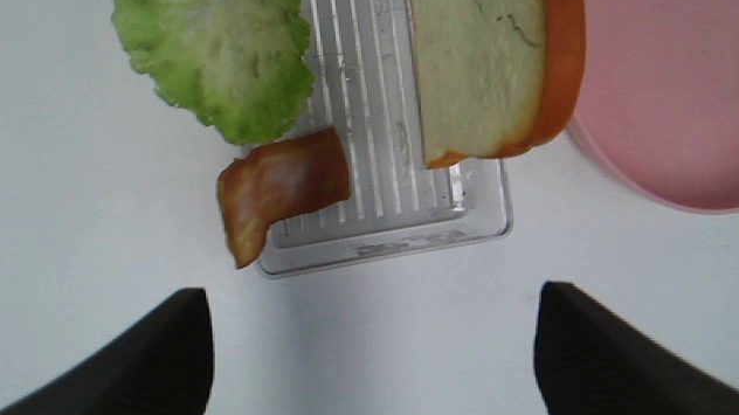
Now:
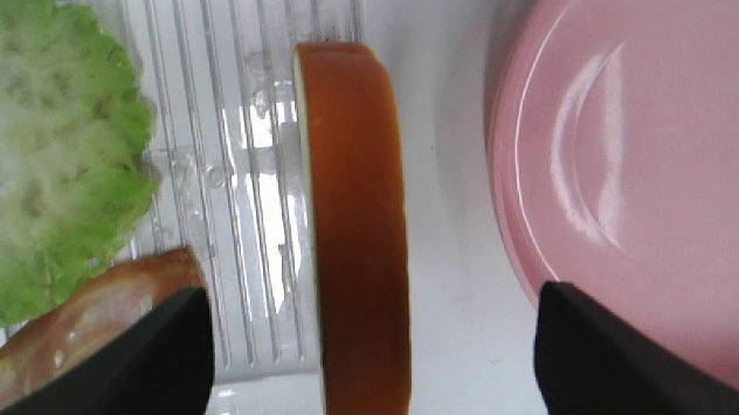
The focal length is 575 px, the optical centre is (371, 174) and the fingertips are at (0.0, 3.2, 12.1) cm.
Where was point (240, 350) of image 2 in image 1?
[371, 205]
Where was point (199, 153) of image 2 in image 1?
[340, 59]
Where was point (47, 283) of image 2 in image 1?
[263, 126]
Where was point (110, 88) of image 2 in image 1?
[288, 4]
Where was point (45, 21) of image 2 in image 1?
out of view
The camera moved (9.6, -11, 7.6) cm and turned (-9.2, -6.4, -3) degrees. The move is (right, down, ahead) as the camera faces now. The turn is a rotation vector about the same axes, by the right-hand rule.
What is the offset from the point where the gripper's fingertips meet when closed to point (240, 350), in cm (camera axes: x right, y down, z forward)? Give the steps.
Same point in image 1: (371, 205)
Lens distortion: small
With the camera's turn undone = (371, 205) rotated by (9.2, 6.4, 3) degrees = (437, 114)
Parallax in y = 114 - 350 = -236 px
Pixels from centre = 114 - 174 = -60 px
Depth = (focal length · move down - pixels from centre · move ahead) / parallax = (575 · (-11) - (-60) · 7.6) / (-236) = (-6325 - (-456)) / (-236) = -5869 / (-236) = 24.9 cm
Right of the camera = (x - centre x) · depth / focal length = (240 - 371) · 24.9 / 575 = -5.7 cm
Down from the camera = (y - centre y) · depth / focal length = (350 - 174) · 24.9 / 575 = 7.6 cm
From the fingertips = (right, down, depth) - fingertips = (-5.7, 7.6, 24.9) - (0.0, 3.2, 12.1) = (-5.7, 4.4, 12.8) cm
Is that point where the fingertips would close? no
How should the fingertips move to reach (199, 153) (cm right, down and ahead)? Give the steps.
Same point in image 1: (340, 59)
Lens distortion: small
With the camera's turn undone = (340, 59) rotated by (9.2, 6.4, 3) degrees = (413, -41)
Parallax in x = 413 - 199 = 214 px
Pixels from centre = 413 - 371 = 42 px
Depth = (focal length · move right - pixels from centre · move ahead) / parallax = (575 · 9.6 - 42 · 7.6) / 214 = (5520 - 319.2) / 214 = 5200.8 / 214 = 24.3 cm
Right of the camera = (x - centre x) · depth / focal length = (199 - 371) · 24.3 / 575 = -7.3 cm
Down from the camera = (y - centre y) · depth / focal length = (153 - 174) · 24.3 / 575 = -0.9 cm
From the fingertips = (right, down, depth) - fingertips = (-7.3, -0.9, 24.3) - (0.0, 3.2, 12.1) = (-7.3, -4.1, 12.2) cm
Is that point where the fingertips would close? no
